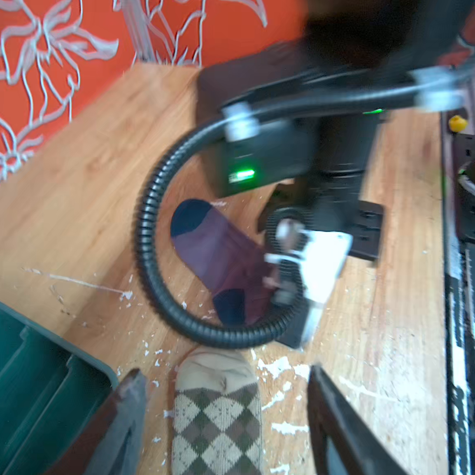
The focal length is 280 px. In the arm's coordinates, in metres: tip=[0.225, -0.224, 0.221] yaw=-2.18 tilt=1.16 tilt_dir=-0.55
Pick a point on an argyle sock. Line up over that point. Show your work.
Argyle sock: pixel (216, 447)
Going straight down, the gripper lands at: (251, 435)
Offset right in the picture: about -0.031 m
Offset up in the picture: about -0.007 m
Picture right, in the arm's axes = (cos(yaw), sin(yaw)) = (cos(-2.18), sin(-2.18)) = (-0.572, -0.820)
Picture up, in the arm's axes = (-sin(yaw), cos(yaw)) = (0.820, -0.572)
Move = offset right * picture right + offset up * picture up = -0.031 * (-0.572, -0.820) + (-0.007) * (0.820, -0.572) = (0.012, 0.029) m
Goal = tip + move = (0.225, -0.224) + (0.012, 0.029) = (0.237, -0.195) m
Distance to move = sqrt(0.012^2 + 0.029^2) = 0.031 m
Lined up to begin with (within 0.02 m)? 0.031 >= 0.02, so no
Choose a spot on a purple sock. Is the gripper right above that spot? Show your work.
Purple sock: pixel (221, 255)
Going straight down, the gripper lands at: (251, 435)
Offset right in the picture: about -0.024 m
Offset up in the picture: about 0.182 m
Picture right, in the arm's axes = (cos(yaw), sin(yaw)) = (cos(-2.18), sin(-2.18)) = (-0.572, -0.820)
Picture up, in the arm's axes = (-sin(yaw), cos(yaw)) = (0.820, -0.572)
Move = offset right * picture right + offset up * picture up = -0.024 * (-0.572, -0.820) + 0.182 * (0.820, -0.572) = (0.163, -0.084) m
Goal = tip + move = (0.225, -0.224) + (0.163, -0.084) = (0.388, -0.308) m
Distance to move = sqrt(0.163^2 + (-0.084)^2) = 0.183 m
Lined up (within 0.02 m)? 0.183 >= 0.02, so no
